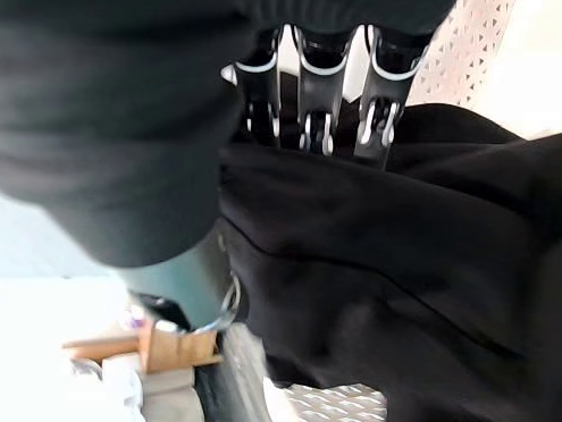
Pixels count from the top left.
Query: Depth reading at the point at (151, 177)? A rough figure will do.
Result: 64 millimeters
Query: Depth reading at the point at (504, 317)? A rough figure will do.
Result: 99 millimeters
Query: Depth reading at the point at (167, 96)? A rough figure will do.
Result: 54 millimeters
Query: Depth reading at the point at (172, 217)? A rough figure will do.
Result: 75 millimeters
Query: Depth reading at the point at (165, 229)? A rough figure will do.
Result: 77 millimeters
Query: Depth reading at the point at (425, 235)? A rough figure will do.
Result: 108 millimeters
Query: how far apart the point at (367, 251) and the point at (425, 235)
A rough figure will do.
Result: 19 millimeters
